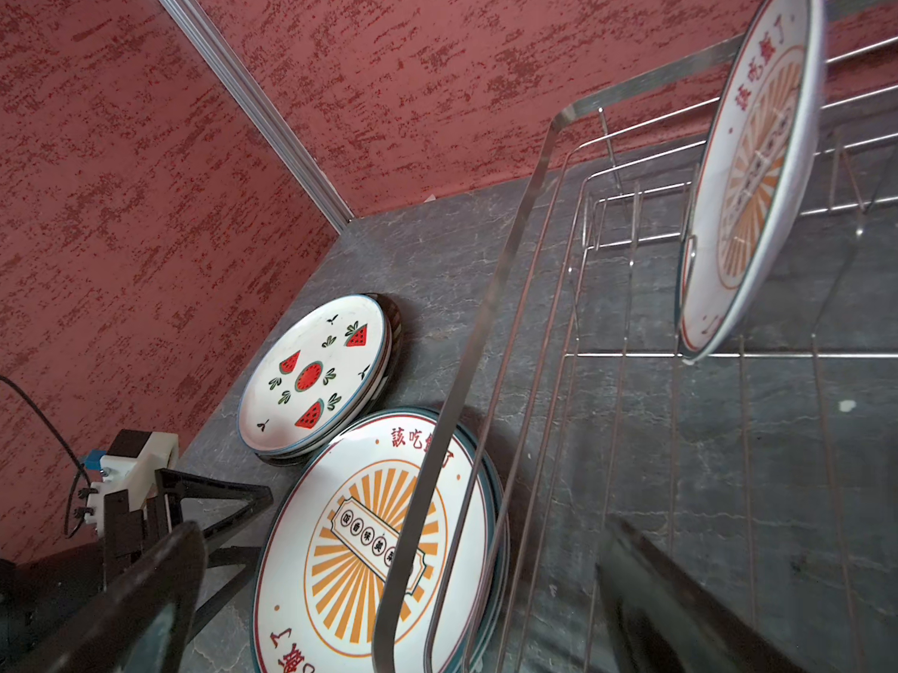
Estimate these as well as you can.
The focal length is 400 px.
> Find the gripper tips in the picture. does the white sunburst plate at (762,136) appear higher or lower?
The white sunburst plate at (762,136) is higher in the picture.
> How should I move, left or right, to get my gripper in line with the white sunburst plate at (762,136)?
Aligning the TCP with the white sunburst plate at (762,136) requires a shift to the right.
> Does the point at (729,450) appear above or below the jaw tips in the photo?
In the photo, the point at (729,450) is above the jaw tips.
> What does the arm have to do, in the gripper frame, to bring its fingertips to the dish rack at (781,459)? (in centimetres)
The hand-frame displacement from the fingertips to the dish rack at (781,459) is 21 cm right, 7 cm down and 9 cm forward.
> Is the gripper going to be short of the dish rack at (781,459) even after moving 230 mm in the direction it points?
No.
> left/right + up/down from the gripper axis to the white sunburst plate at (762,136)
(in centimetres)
To line the gripper up with the white sunburst plate at (762,136) in its own frame, it should move 18 cm right and 7 cm up.
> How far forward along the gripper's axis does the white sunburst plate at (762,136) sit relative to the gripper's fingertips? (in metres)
Along the tool axis, the white sunburst plate at (762,136) sits beyond the tool tip by 0.14 m.
